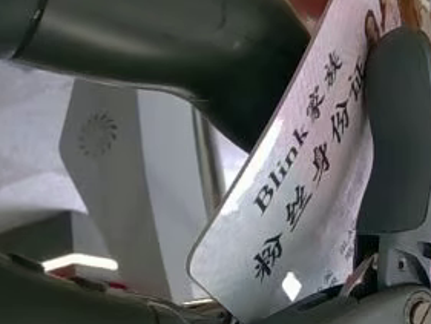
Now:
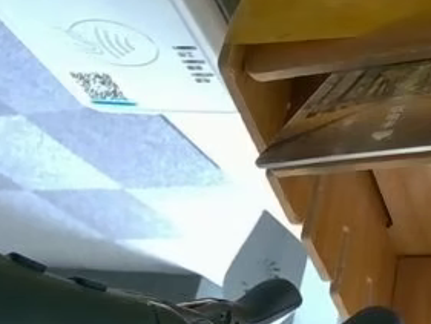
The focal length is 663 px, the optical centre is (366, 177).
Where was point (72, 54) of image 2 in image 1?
out of view
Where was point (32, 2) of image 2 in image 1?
out of view
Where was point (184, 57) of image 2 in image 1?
out of view
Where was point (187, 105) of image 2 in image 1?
out of view
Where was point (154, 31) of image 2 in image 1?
out of view
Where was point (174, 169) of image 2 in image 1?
out of view
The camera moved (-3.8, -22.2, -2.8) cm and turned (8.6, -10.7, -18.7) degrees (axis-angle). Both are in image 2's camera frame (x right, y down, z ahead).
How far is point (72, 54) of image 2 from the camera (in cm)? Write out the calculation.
In image 1: out of view, so can't triangulate
Depth: about 24.7 cm
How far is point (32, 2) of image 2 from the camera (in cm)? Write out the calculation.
In image 1: out of view, so can't triangulate
Depth: about 22.1 cm
